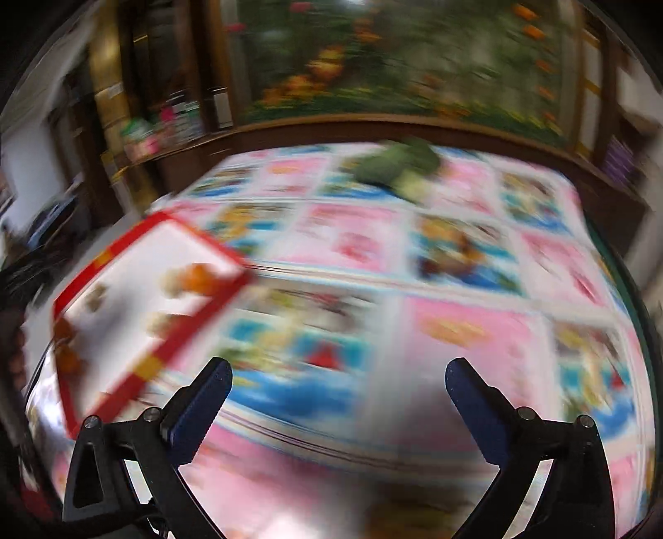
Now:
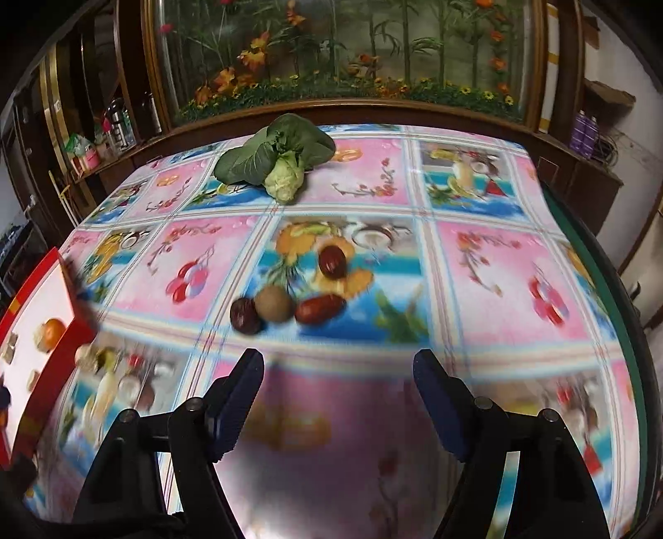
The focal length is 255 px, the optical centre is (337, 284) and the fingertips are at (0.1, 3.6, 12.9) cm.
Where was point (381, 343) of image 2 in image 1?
[502, 293]
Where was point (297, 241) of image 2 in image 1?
[434, 229]
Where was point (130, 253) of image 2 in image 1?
[271, 222]
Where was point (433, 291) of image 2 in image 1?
[521, 270]
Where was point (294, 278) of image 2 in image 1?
[443, 252]
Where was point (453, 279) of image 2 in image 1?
[531, 265]
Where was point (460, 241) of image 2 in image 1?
[531, 243]
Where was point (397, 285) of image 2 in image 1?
[502, 264]
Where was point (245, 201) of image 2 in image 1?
[378, 197]
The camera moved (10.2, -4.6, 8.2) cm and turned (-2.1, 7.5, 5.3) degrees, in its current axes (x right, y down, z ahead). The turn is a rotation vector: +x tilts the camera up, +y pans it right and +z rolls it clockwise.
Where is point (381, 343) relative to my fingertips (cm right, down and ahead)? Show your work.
Match in image 1: (502, 293)
Lens distortion: too large to triangulate
Estimated depth ≈ 14.0 cm
Right of the camera ≈ 2.5 cm
Down from the camera ≈ 3.4 cm
Offset = (right, down, depth) − fingertips = (2.5, 3.4, 14.0) − (0.1, 3.6, 12.9) = (2.4, -0.2, 1.1) cm
Between the fingers? maybe
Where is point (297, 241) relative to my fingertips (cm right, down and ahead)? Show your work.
Match in image 1: (434, 229)
Lens distortion: too large to triangulate
Estimated depth ≈ 20.4 cm
Right of the camera = (x − centre x) × depth ÷ focal length = (297 − 337) × 20.4 ÷ 255 = -3.2 cm
Down from the camera = (y − centre y) × depth ÷ focal length = (241 − 284) × 20.4 ÷ 255 = -3.4 cm
Offset = (right, down, depth) − fingertips = (-3.2, -3.4, 20.4) − (0.1, 3.6, 12.9) = (-3.3, -7.0, 7.5) cm
Between the fingers? no
